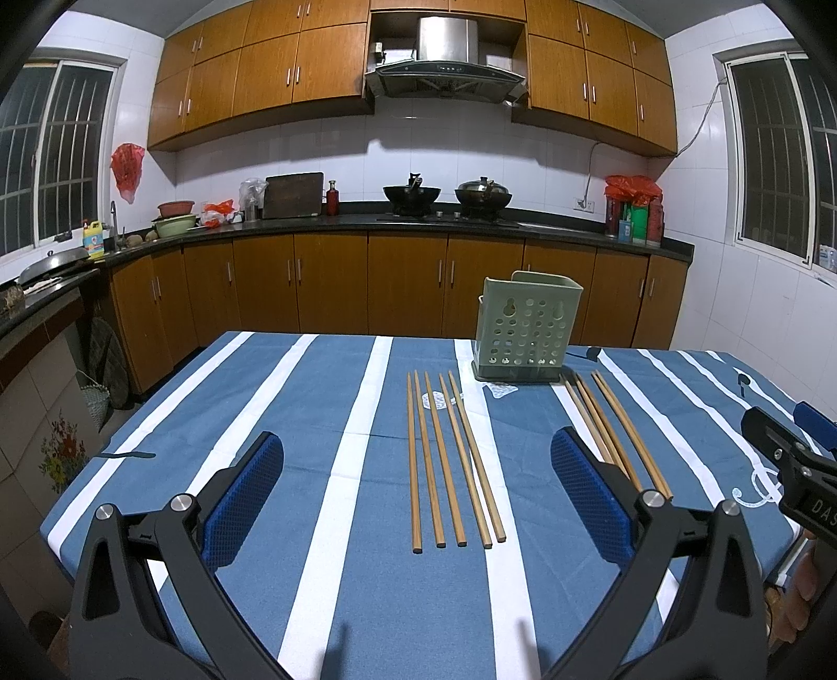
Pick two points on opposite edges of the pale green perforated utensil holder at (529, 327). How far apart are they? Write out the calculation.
Actual span ≈ 15.8 cm
Edge pixels: (519, 382), (534, 272)
Span in pixels = sqrt((534 - 519)^2 + (382 - 272)^2) = 111 px
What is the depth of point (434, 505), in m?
0.246
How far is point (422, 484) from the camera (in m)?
0.269
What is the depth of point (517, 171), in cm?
182.9
